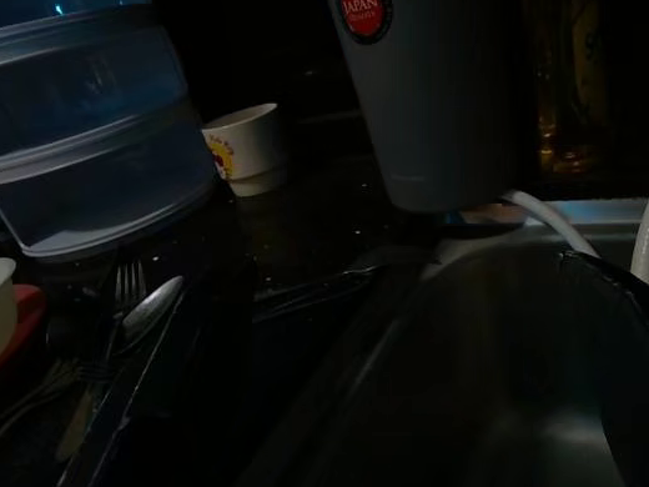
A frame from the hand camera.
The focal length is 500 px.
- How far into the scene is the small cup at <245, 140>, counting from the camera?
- I'd say 50cm.
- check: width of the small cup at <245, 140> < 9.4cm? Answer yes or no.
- yes
